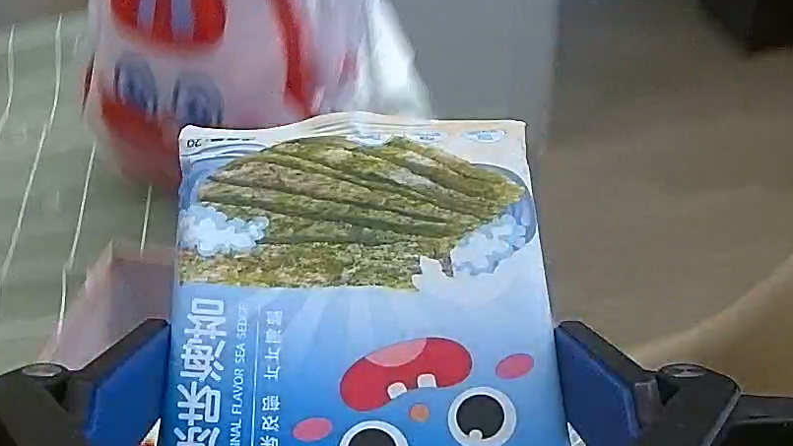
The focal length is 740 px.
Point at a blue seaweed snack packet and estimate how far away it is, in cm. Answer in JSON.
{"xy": [363, 331], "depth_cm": 12.1}
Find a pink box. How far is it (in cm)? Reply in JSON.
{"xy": [116, 291], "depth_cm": 37.1}
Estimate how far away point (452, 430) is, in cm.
11.3
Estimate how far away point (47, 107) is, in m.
0.60
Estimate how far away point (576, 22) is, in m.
2.21
